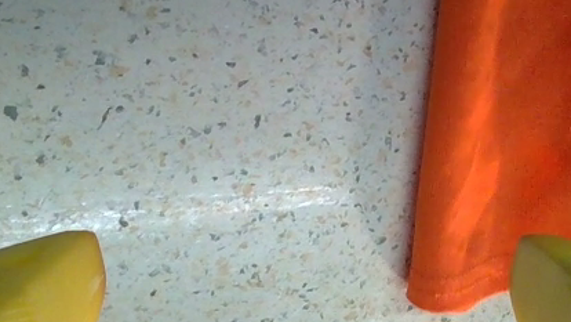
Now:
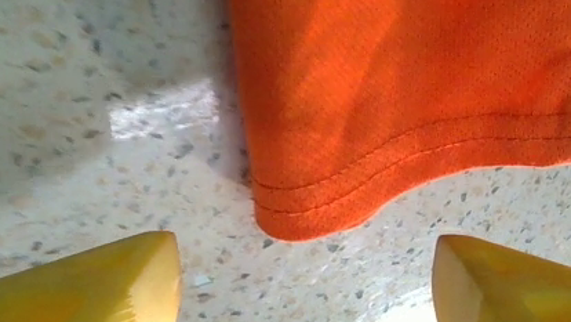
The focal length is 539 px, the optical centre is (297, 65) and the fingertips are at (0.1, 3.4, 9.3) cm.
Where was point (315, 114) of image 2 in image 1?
[456, 237]
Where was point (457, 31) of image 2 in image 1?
[530, 201]
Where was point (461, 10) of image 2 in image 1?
[533, 189]
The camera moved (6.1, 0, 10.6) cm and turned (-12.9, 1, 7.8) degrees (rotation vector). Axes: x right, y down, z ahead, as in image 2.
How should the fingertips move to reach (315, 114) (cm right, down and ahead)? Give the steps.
In image 1: (456, 237)
Lens distortion: small
Without the rotation = (456, 237) rotated by (12.9, -1, -7.8) degrees = (453, 89)
Shift in x = 453 − 315 = 138 px
Pixels from centre = 453 − 297 = 156 px
Depth = (focal length × move right − pixels from centre × move ahead) ÷ shift = (539 × 6.1 − 156 × 10.6) ÷ 138 = (3287.9 − 1653.6) ÷ 138 = 1634.3 ÷ 138 = 11.8 cm
Right of the camera = (x − centre x) × depth ÷ focal length = (315 − 297) × 11.8 ÷ 539 = 0.4 cm
Down from the camera = (y − centre y) × depth ÷ focal length = (114 − 65) × 11.8 ÷ 539 = 1.1 cm
Offset = (right, down, depth) − fingertips = (0.4, 1.1, 11.8) − (0.1, 3.4, 9.3) = (0.3, -2.3, 2.5) cm
Would the fingertips close on that exact spot? no
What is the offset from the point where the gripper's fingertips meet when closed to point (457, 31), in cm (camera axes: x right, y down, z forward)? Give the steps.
In image 1: (530, 201)
Lens distortion: small
Without the rotation = (530, 201) rotated by (12.9, -1, -7.8) degrees = (521, 46)
Shift in x = 521 − 457 = 64 px
Pixels from centre = 521 − 297 = 224 px
Depth = (focal length × move right − pixels from centre × move ahead) ÷ shift = (539 × 6.1 − 224 × 10.6) ÷ 64 = (3287.9 − 2374.4) ÷ 64 = 913.5 ÷ 64 = 14.3 cm
Right of the camera = (x − centre x) × depth ÷ focal length = (457 − 297) × 14.3 ÷ 539 = 4.2 cm
Down from the camera = (y − centre y) × depth ÷ focal length = (31 − 65) × 14.3 ÷ 539 = -0.9 cm
Offset = (right, down, depth) − fingertips = (4.2, -0.9, 14.3) − (0.1, 3.4, 9.3) = (4.1, -4.3, 5.0) cm
Would the fingertips close on that exact spot? no
